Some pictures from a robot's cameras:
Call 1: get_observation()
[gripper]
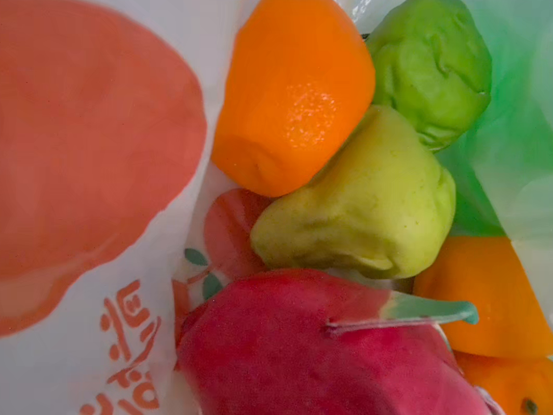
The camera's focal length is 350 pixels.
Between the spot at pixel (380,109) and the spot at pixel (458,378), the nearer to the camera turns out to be the spot at pixel (458,378).
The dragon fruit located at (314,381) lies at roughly 0.092 metres from the camera.
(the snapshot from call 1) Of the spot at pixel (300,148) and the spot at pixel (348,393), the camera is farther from the spot at pixel (300,148).
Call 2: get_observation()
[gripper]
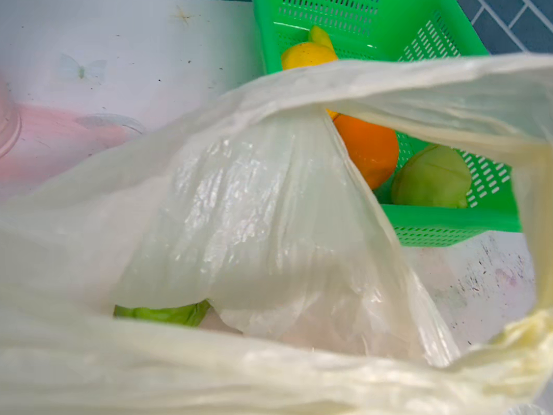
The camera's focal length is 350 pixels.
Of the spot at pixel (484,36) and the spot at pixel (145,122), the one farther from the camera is the spot at pixel (484,36).
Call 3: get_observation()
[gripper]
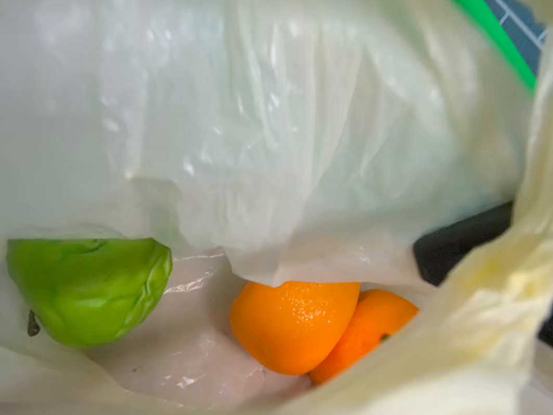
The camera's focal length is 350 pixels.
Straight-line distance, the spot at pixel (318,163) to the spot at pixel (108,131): 0.048 metres.
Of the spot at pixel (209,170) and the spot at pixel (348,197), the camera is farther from the spot at pixel (348,197).
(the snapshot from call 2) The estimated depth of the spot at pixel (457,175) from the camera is 0.296 metres.
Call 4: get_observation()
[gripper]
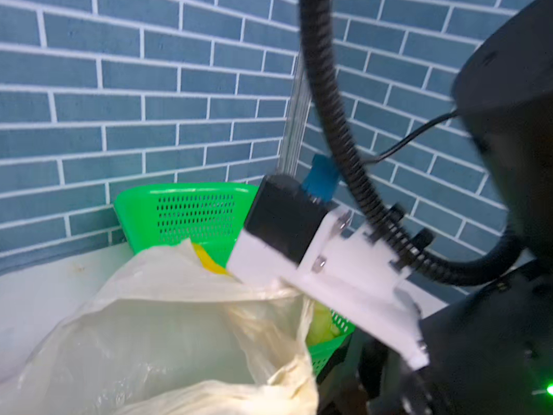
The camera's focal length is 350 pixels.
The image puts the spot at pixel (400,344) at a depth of 0.130 metres.
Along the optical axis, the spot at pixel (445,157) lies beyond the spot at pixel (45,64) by 0.174 metres.
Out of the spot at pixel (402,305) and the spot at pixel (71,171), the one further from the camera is the spot at pixel (71,171).
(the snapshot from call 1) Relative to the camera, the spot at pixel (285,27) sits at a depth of 0.121 metres.
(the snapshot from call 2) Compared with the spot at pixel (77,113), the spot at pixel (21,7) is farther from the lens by 0.050 metres.
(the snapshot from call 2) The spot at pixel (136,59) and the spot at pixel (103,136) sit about 0.105 metres from each other.
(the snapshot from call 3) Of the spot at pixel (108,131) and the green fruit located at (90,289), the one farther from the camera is the green fruit located at (90,289).
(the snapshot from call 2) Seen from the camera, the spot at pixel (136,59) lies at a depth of 0.389 metres.
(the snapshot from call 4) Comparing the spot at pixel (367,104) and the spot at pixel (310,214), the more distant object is the spot at pixel (367,104).
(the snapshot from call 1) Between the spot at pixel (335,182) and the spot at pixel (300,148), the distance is 0.019 metres.
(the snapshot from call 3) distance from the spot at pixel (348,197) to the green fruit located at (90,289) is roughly 0.121 metres
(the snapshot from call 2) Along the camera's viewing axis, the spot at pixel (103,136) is 0.326 metres out.
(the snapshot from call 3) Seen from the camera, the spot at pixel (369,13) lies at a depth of 0.078 metres.
